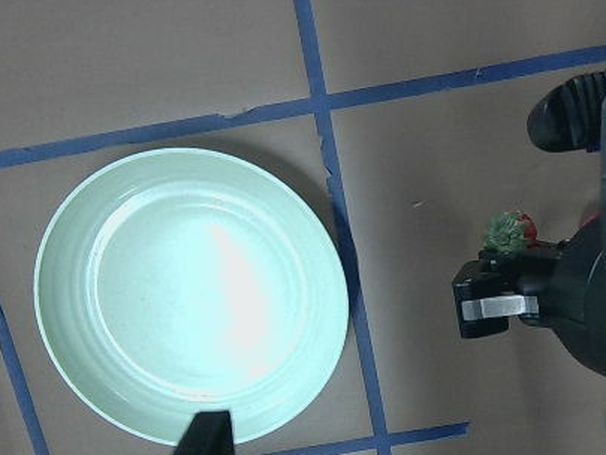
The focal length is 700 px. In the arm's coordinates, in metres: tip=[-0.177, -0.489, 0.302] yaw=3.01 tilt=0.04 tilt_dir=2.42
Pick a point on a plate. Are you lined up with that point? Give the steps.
Plate: at (190, 295)
Where the gripper would land: (406, 212)
Offset right in the image ≈ -0.143 m
Offset up in the image ≈ -0.050 m
Image right, in the arm's axes = (cos(yaw), sin(yaw)) = (cos(3.01), sin(3.01)) = (-0.991, 0.131)
Image up, in the arm's axes = (-sin(yaw), cos(yaw)) = (-0.131, -0.991)
Move = offset right × image right + offset up × image up = -0.143 × (-0.991, 0.131) + (-0.050) × (-0.131, -0.991) = (0.148, 0.031) m
Target = tip + move = (-0.177, -0.489) + (0.148, 0.031) = (-0.029, -0.458) m
Distance to move = √(0.148² + 0.031²) = 0.151 m
Lined up (within 0.02 m)? 0.151 ≥ 0.02, so no
